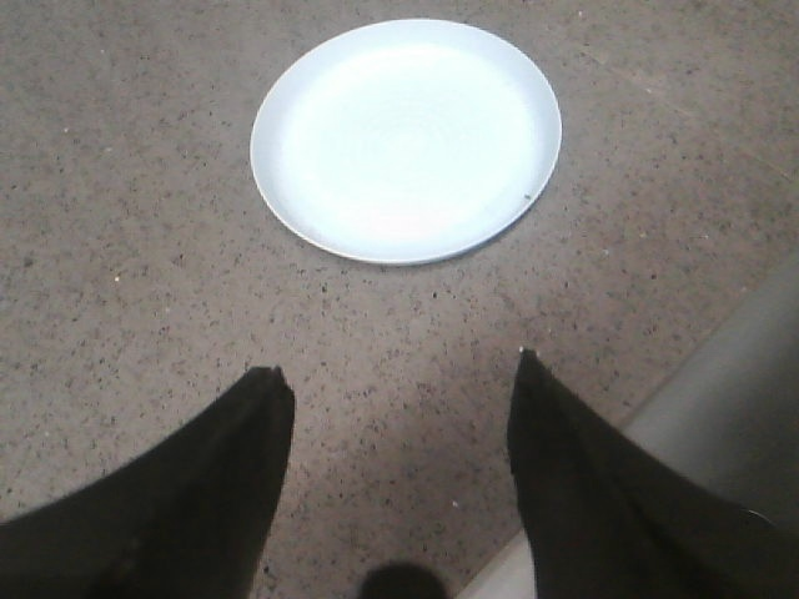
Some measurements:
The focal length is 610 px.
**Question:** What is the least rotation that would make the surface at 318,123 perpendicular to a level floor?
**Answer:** 83°

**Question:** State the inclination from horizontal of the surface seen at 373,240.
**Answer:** 20°

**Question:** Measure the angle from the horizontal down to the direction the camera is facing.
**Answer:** 64°

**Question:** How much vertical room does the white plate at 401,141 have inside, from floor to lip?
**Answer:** 15 millimetres

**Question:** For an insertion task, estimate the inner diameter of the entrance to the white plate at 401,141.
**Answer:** 172 millimetres

